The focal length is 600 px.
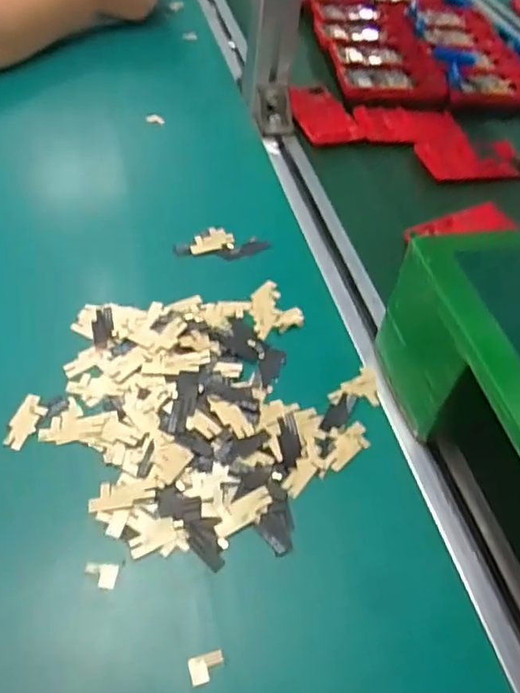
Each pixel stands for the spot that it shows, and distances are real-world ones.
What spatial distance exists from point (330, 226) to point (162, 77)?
12.69 inches

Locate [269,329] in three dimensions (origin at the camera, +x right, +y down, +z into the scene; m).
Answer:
(0.007, -0.012, 0.459)

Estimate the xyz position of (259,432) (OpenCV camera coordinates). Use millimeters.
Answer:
(-1, 57, 396)

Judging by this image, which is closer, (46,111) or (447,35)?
(46,111)

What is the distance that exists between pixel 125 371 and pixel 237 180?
0.457 meters

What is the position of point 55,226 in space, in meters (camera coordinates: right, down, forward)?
(-0.284, -0.166, 0.843)

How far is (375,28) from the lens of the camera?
0.776m

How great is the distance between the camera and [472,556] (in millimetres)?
358

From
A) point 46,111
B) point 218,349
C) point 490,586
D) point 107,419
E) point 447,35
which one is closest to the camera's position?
point 490,586

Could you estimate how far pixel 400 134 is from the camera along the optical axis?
2.206 feet

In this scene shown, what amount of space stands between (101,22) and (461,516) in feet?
2.346

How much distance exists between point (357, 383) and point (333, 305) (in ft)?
0.248

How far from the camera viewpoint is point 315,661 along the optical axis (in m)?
0.494

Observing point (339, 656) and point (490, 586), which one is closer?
point (490, 586)

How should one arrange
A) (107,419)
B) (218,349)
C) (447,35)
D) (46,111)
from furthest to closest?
1. (447,35)
2. (46,111)
3. (218,349)
4. (107,419)

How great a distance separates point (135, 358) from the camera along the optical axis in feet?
1.405

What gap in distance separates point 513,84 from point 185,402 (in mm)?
592

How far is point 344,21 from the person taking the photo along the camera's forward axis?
0.786 meters

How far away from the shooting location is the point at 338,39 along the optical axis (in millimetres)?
757

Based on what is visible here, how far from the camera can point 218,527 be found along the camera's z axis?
1.152 ft

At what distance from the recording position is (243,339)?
451 mm

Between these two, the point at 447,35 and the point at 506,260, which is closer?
the point at 506,260

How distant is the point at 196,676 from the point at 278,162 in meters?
0.467
